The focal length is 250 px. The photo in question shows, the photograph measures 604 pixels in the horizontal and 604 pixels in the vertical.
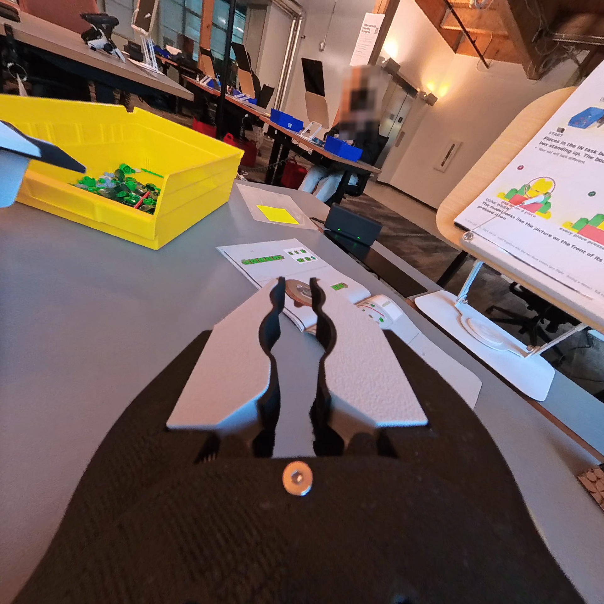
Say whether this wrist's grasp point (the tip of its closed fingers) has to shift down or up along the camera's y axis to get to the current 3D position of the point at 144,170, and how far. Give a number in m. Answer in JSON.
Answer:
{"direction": "up", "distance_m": 0.251}

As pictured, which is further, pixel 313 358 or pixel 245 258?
pixel 245 258

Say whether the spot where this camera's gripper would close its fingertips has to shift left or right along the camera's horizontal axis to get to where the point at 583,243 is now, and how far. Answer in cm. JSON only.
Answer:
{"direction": "right", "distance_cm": 33.9}

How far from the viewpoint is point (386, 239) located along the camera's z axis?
3317 millimetres

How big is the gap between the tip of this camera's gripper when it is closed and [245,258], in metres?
0.25

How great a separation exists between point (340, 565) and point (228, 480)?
0.078 feet

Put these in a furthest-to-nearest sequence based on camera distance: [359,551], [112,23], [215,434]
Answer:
1. [112,23]
2. [215,434]
3. [359,551]

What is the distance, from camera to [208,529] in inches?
1.72

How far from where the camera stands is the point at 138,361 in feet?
0.68

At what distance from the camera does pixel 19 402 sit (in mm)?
161

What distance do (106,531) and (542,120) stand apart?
0.56 metres

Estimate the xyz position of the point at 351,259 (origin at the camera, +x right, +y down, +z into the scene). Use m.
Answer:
(0.103, -0.088, 0.525)

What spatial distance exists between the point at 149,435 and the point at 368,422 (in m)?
0.05

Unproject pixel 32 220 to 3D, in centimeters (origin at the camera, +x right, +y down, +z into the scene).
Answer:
(-31.3, -9.4, 29.5)

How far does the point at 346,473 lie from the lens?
0.167 feet

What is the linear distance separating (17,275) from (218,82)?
4.87 m

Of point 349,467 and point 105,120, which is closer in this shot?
point 349,467

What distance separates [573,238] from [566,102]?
0.19 m

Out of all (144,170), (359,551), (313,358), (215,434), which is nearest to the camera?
(359,551)

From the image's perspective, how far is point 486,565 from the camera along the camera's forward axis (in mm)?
40

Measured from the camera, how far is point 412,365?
0.08 meters

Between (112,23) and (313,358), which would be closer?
(313,358)

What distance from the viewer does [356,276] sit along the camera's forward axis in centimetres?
47.0

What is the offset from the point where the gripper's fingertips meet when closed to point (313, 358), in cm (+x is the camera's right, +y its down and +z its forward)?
(1.4, 7.4, 12.2)

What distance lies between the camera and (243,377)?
0.251ft

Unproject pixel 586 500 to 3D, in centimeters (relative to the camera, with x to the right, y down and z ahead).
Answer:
(28.1, 19.6, 25.0)

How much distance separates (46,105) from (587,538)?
739 mm
